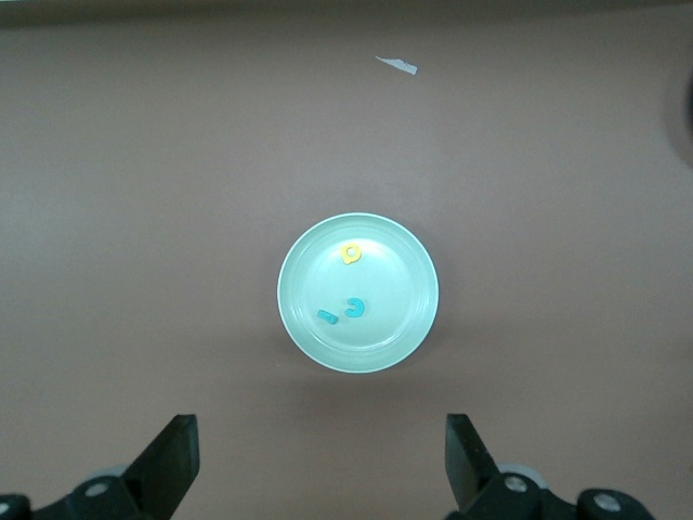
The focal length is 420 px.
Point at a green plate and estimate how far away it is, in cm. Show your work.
Pixel: (357, 289)
Edge pixels: (277, 293), (437, 293)
Span in the image = 437 - 277 = 160 px
True span ≈ 19.7 cm
Depth = focal length · true span / span in the image = 420 · 19.7 / 160 = 51.7 cm
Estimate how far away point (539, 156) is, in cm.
52.6
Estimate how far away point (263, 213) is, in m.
0.543
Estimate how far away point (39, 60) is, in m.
0.549
